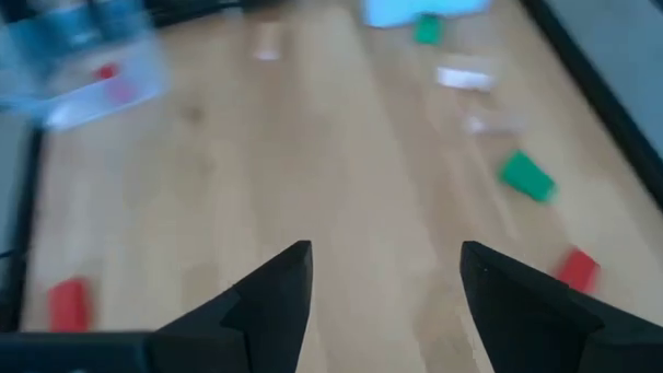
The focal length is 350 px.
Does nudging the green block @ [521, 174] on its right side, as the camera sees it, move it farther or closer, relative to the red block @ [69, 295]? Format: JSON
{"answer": "closer"}

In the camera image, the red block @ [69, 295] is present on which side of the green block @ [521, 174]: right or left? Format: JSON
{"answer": "left"}

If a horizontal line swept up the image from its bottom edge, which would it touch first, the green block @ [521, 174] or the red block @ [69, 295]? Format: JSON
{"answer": "the red block"}

